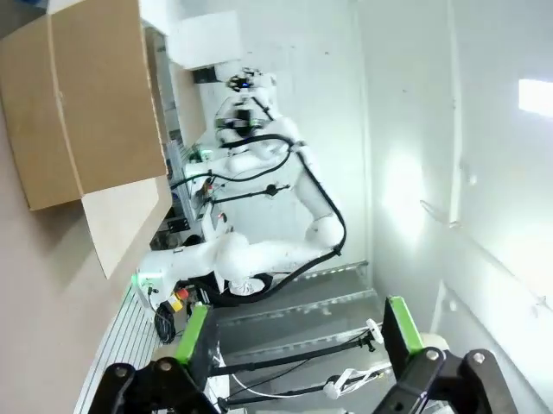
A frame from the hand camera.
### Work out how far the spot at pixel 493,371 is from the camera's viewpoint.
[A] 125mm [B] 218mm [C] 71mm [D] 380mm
C

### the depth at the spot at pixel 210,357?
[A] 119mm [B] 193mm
A

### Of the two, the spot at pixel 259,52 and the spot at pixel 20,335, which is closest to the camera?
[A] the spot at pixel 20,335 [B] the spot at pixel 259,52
A

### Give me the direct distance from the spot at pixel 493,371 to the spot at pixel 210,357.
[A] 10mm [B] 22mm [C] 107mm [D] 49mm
C

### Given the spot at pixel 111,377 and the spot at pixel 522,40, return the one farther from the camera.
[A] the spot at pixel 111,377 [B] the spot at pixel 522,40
B

